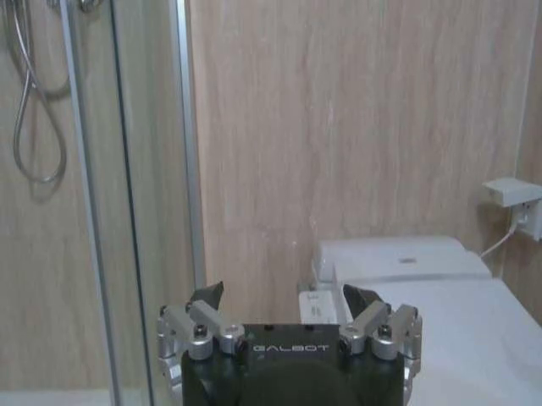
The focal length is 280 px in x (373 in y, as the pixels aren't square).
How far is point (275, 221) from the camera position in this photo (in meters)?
0.934

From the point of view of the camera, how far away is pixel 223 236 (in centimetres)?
94.2

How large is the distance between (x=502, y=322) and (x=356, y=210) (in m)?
0.458

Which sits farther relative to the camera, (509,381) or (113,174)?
(113,174)

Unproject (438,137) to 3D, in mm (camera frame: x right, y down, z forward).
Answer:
(536, -172, 894)

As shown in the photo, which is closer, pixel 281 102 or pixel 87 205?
pixel 87 205

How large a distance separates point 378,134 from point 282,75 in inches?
13.52

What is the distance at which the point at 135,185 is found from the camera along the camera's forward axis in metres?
0.611

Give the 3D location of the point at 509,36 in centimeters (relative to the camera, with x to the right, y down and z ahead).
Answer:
(73.2, -40.0, 84.8)

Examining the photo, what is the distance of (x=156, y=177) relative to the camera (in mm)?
726

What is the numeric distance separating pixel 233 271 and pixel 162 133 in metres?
0.419

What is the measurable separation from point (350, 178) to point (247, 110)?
377 millimetres

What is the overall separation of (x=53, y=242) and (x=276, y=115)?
2.747 feet

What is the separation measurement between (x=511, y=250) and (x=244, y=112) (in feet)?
3.197

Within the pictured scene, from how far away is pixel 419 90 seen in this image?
0.867m

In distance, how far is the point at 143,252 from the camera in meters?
0.619

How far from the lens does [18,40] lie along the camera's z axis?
79.8 centimetres

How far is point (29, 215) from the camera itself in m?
0.917

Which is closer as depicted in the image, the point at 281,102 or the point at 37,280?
the point at 281,102

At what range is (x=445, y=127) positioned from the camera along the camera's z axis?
0.889 m

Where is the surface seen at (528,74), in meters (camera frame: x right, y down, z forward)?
(0.806, -0.319, 0.865)

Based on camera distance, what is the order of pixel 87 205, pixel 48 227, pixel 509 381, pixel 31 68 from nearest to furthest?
pixel 509 381 → pixel 87 205 → pixel 31 68 → pixel 48 227

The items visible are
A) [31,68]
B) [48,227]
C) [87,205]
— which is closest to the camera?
[87,205]
